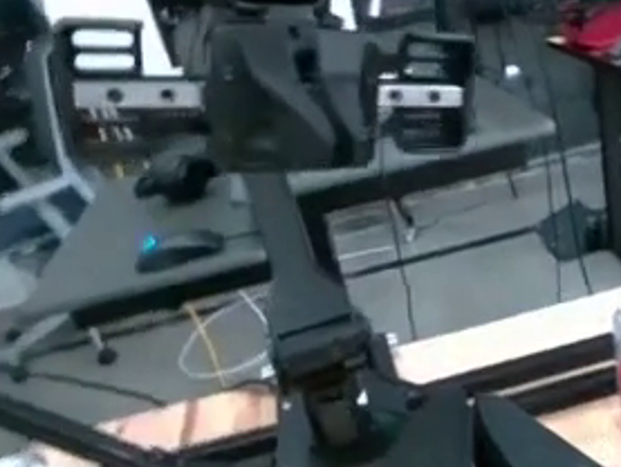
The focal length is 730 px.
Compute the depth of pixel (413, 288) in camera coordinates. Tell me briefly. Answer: The distance between the lens and pixel (413, 288) is 287 centimetres.
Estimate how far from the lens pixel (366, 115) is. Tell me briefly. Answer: Looking through the camera, pixel (366, 115) is about 32 centimetres away.
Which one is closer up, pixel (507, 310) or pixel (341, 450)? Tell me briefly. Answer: Checking pixel (507, 310) against pixel (341, 450), the one with less depth is pixel (341, 450).
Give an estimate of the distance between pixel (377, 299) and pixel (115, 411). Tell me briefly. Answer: Going straight from pixel (377, 299) to pixel (115, 411) covers 103 centimetres.
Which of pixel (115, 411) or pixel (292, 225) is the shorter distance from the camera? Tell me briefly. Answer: Comparing how far pixel (115, 411) and pixel (292, 225) are from the camera, the nearer is pixel (292, 225).
